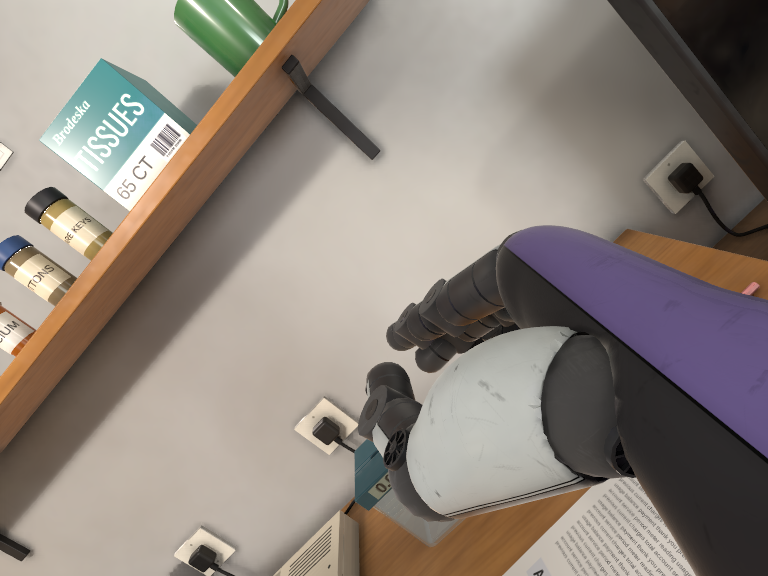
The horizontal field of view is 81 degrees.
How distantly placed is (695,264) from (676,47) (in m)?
0.262

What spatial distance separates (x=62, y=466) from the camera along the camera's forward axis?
808mm

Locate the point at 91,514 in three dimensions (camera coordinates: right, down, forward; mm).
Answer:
(-546, 423, 839)

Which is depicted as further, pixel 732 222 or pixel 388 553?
pixel 732 222

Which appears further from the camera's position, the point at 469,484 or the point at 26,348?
the point at 26,348

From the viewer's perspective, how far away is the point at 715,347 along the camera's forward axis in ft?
0.303

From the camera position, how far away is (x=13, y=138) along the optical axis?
2.171 feet

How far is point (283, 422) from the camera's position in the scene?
0.815m

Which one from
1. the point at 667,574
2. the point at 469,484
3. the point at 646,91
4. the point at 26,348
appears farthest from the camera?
the point at 646,91

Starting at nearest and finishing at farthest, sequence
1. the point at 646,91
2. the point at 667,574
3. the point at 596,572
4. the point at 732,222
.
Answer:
the point at 667,574 → the point at 596,572 → the point at 646,91 → the point at 732,222

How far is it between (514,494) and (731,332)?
7.7cm

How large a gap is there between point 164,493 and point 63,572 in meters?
0.271

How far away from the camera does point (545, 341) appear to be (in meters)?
0.129

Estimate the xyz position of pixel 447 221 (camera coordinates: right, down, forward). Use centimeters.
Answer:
(10.4, -10.9, 73.7)

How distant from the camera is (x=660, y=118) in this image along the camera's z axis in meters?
0.717

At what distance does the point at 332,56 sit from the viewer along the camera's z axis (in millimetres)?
661

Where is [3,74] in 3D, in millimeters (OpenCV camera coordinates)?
(-542, -304, 639)

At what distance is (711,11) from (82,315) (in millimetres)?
816

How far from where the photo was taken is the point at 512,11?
66.1 cm

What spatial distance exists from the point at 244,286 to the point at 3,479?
1.884ft

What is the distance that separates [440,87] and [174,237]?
1.543ft

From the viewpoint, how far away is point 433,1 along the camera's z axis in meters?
0.651

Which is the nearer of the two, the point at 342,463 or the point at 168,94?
the point at 168,94
